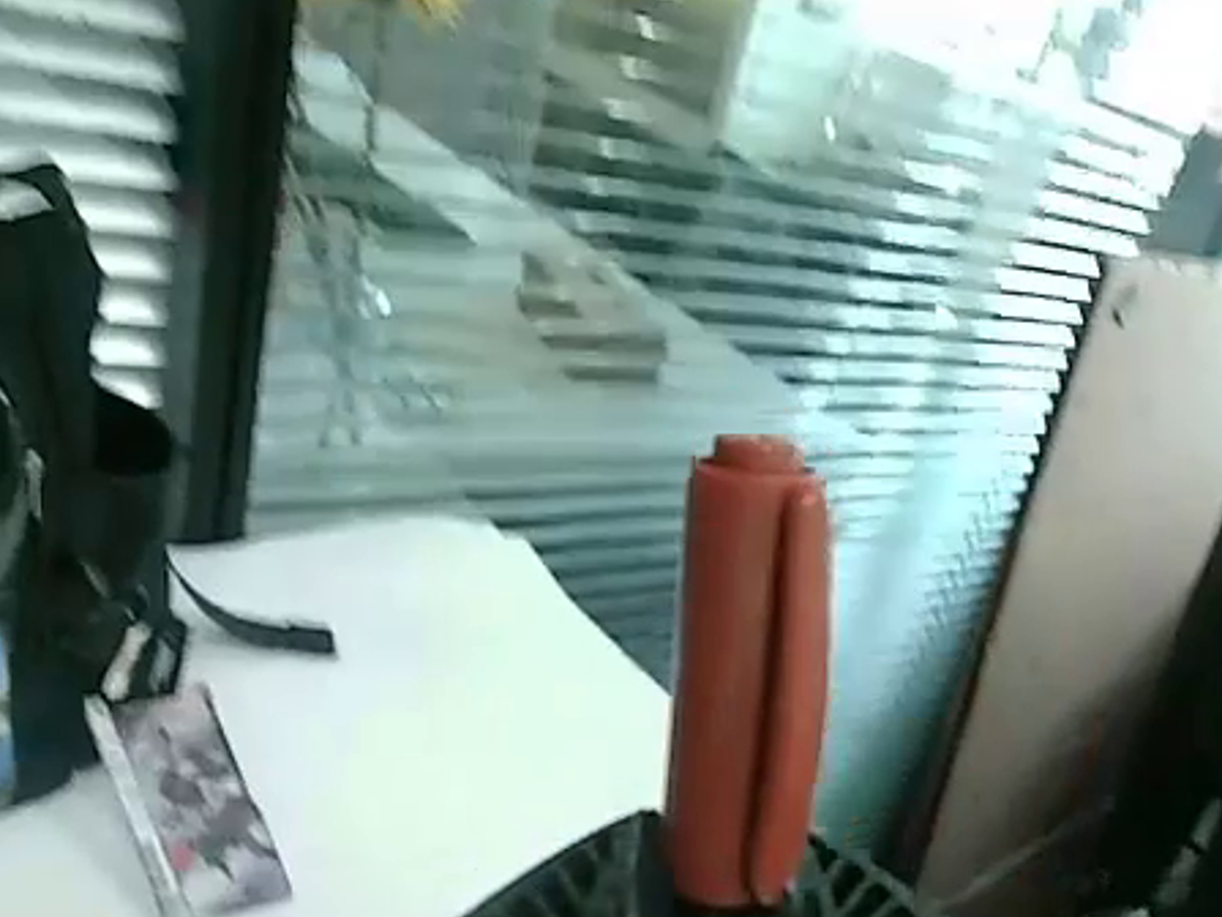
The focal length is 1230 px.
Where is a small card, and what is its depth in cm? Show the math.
Position in the image: (189, 803)
Edges: (153, 699), (229, 913)
Size in pixels = sqrt((229 - 153)^2 + (913 - 699)^2) = 227 px
True size: about 8.1 cm
Distance = focal length * true size / size in pixels = 1230 * 8.1 / 227 = 43.9 cm
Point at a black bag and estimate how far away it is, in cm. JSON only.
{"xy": [4, 380], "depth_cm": 37.4}
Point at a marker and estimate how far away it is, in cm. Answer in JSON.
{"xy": [746, 653], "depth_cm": 12.0}
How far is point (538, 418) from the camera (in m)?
0.769
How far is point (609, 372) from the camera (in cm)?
78.5
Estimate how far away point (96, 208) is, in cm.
51.2
